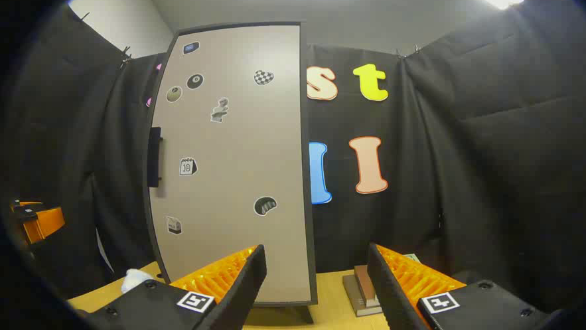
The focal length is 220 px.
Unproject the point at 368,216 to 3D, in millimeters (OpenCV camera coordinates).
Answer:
(367, 294, 966)

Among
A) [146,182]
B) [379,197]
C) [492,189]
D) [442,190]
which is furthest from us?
[379,197]

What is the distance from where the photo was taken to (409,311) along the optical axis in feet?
0.190

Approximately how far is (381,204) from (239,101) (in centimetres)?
86.3

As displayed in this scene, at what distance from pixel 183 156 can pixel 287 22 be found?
0.432 meters

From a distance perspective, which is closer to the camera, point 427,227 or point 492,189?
point 492,189

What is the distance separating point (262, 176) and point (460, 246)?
2.672 feet

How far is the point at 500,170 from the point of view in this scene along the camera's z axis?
1.524ft

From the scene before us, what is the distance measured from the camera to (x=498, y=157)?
473mm

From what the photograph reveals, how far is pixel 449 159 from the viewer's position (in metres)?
0.686

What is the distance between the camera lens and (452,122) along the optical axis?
2.196 feet

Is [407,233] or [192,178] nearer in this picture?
[192,178]

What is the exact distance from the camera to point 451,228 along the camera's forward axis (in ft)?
2.094

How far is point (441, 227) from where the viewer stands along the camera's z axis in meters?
0.699

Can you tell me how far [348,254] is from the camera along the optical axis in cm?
95.0

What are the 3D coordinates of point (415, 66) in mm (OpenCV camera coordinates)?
(631, -598, 868)

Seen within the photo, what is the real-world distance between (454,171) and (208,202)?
0.850 metres

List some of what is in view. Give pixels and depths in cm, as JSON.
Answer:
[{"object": "closed cabinet door", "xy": [231, 168], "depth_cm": 38.1}]
